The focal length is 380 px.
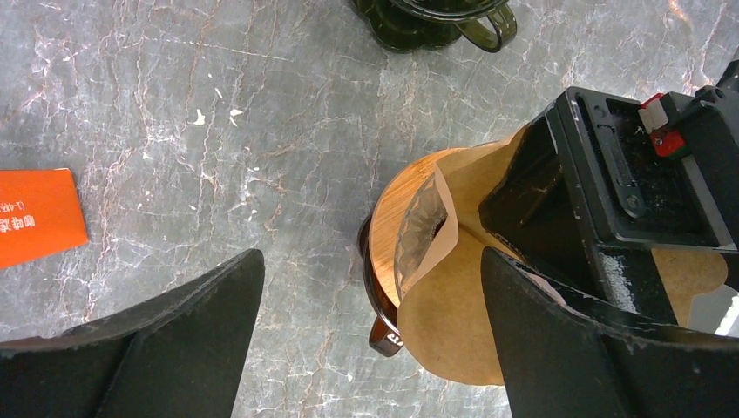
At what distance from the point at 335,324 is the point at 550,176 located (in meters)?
0.21

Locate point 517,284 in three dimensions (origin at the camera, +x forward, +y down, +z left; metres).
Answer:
(0.110, 0.022, -0.041)

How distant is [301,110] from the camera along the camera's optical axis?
275mm

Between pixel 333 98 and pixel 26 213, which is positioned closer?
pixel 26 213

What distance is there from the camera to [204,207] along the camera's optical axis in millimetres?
273

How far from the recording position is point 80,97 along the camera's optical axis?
0.836 feet

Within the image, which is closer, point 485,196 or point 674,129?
point 674,129

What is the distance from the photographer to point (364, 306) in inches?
11.71

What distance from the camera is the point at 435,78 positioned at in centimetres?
28.6

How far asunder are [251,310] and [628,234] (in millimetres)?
117

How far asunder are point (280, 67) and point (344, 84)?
0.155 ft

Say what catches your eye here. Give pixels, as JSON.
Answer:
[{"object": "filter", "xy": [454, 323]}]

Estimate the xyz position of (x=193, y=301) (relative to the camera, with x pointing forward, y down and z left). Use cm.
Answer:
(9.3, 2.3, 4.5)

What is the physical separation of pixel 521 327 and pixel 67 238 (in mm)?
276

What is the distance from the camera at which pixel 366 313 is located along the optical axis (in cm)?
29.8

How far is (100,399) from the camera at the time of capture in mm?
61

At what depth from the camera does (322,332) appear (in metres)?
0.29

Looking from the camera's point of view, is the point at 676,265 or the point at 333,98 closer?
the point at 676,265
